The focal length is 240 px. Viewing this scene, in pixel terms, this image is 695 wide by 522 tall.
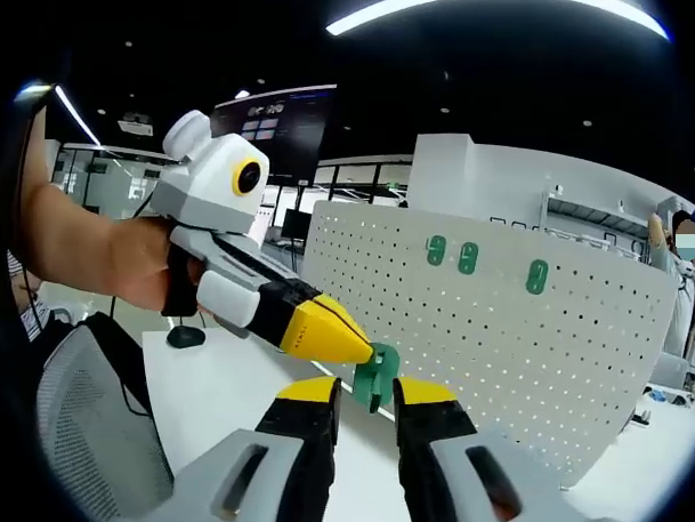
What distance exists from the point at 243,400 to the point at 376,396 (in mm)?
358

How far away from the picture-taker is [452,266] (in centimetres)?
32.5

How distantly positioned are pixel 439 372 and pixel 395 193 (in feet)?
12.687

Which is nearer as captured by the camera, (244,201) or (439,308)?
(244,201)

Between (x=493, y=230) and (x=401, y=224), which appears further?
(x=401, y=224)

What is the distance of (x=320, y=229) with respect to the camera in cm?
53.4

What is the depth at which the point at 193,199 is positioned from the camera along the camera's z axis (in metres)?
0.113

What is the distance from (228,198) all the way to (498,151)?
10.384ft

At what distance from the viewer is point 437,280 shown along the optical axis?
13.38 inches

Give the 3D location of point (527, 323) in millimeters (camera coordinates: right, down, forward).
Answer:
(232, 81, 241)

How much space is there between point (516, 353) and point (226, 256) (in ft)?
1.117

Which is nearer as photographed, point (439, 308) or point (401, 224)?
point (439, 308)

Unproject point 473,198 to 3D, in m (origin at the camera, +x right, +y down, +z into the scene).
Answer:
(1.504, -0.766, 2.562)

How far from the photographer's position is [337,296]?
0.485 meters

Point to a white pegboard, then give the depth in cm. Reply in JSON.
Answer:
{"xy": [495, 339], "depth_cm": 27.0}

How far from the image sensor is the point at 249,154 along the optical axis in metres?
0.136

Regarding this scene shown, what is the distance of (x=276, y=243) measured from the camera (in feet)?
9.579

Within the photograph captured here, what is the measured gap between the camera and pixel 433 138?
2735 millimetres

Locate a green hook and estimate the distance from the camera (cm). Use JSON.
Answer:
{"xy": [377, 372], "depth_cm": 11.9}
